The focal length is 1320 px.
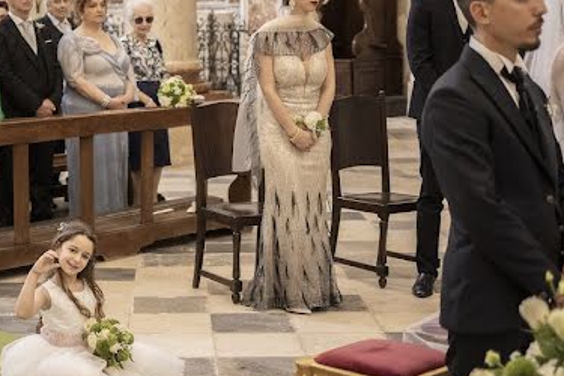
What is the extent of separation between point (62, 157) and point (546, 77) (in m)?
6.05

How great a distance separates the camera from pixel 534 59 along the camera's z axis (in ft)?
13.4

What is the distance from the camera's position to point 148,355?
525 cm

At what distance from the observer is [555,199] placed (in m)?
3.44

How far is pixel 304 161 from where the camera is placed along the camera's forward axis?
652cm

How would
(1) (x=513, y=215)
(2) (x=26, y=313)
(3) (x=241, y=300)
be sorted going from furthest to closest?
1. (3) (x=241, y=300)
2. (2) (x=26, y=313)
3. (1) (x=513, y=215)

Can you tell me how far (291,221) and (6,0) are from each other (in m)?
2.95

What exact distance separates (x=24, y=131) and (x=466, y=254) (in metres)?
4.38

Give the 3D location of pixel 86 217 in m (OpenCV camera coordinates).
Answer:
(-1.15, 0.17, 7.73)

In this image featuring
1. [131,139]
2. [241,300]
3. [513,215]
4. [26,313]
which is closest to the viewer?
[513,215]

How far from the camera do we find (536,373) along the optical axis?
2.59m

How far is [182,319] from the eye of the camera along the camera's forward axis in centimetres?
647

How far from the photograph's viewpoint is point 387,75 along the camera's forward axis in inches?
608

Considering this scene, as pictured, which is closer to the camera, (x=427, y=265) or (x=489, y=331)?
(x=489, y=331)

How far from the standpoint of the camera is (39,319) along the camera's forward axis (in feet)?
16.8

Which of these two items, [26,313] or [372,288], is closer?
[26,313]

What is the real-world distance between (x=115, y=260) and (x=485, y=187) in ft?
16.1

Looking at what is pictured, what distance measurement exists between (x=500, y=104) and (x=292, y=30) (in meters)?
3.20

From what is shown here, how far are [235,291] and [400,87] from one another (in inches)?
359

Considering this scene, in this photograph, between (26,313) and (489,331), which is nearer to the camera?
(489,331)

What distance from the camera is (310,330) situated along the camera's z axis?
20.5 ft

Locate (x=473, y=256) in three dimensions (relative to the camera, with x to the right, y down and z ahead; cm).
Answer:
(47, 17, 335)

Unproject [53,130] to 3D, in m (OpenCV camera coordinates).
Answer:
(-1.31, -0.33, 7.46)
